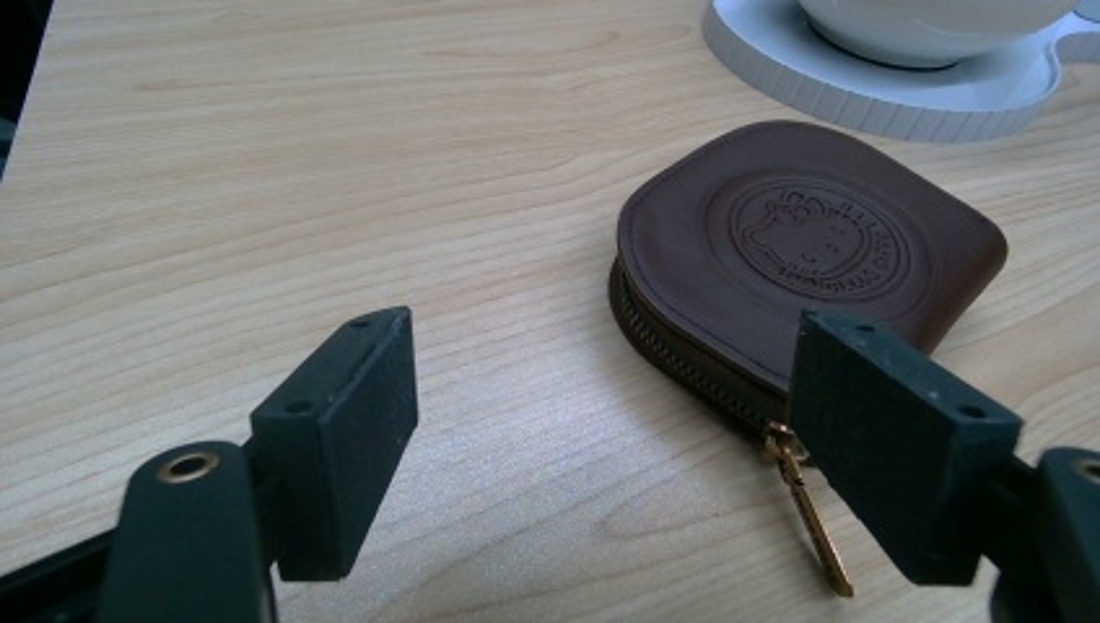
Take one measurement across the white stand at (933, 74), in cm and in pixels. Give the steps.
Physical size ~ 15.2 cm
Edges: (728, 65), (1057, 80)
Size in pixels = sqrt((1057 - 728)**2 + (80 - 65)**2) = 329 px
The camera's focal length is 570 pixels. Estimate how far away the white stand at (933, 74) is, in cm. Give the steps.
Distance = focal length * physical size / size in pixels = 570 * 15.2 / 329 = 26.3 cm
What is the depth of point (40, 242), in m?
0.168
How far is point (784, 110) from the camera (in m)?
0.253
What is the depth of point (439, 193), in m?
0.197
